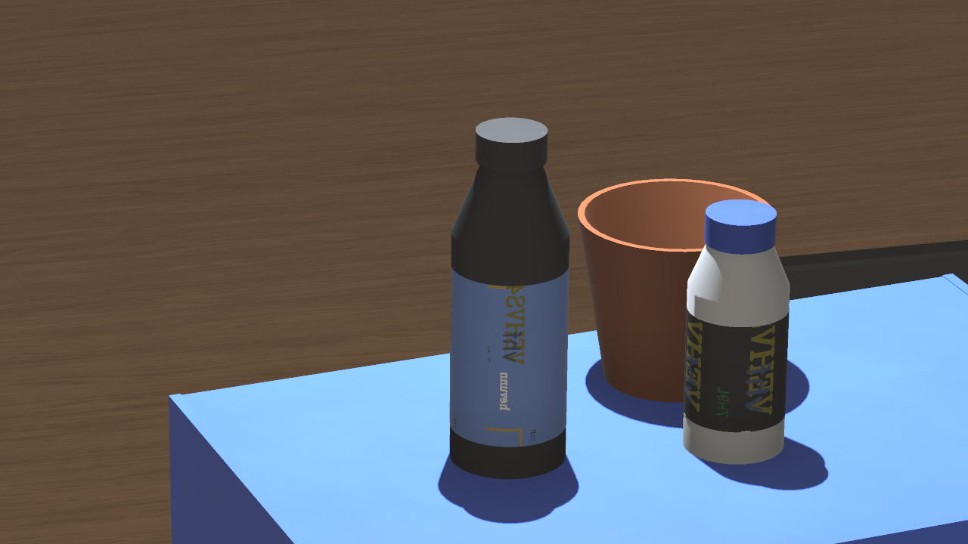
Let me know the depth of the spot at pixel (519, 121).
Answer: 6.0 feet
Please estimate how far the bottle at pixel (736, 338) lies from the spot at pixel (183, 487).
Answer: 0.9 feet
How far off is the bottle at pixel (736, 338) from whoever took this picture?
Answer: 6.0 feet
Give the 3D distance separating the spot at pixel (244, 376) and the spot at pixel (243, 404).
Answer: 10.8 feet
how far is the spot at pixel (176, 485) from the spot at pixel (804, 326) in real life
Answer: 1.0 feet
